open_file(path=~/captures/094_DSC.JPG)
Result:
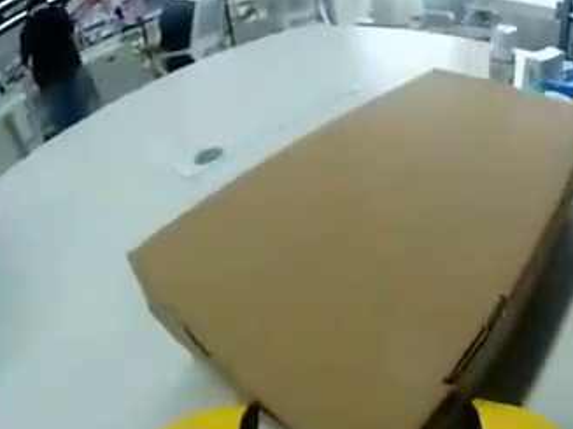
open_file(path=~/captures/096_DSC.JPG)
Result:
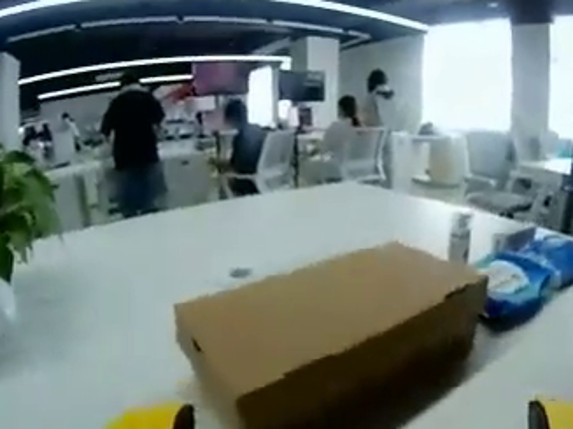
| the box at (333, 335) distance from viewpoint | 28.7 cm |
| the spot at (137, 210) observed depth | 279.8 cm |
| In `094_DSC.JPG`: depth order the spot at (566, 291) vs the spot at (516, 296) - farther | the spot at (566, 291) |
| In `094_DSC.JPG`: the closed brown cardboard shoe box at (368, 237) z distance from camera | 14.4 cm |
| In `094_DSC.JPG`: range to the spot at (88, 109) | 251.4 cm |
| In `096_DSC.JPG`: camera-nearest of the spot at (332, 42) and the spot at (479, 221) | the spot at (479, 221) |
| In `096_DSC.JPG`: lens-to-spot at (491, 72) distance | 436.5 cm |
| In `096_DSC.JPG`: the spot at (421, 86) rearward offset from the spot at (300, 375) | 509.2 cm |
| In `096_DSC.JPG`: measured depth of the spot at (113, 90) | 588.0 cm |
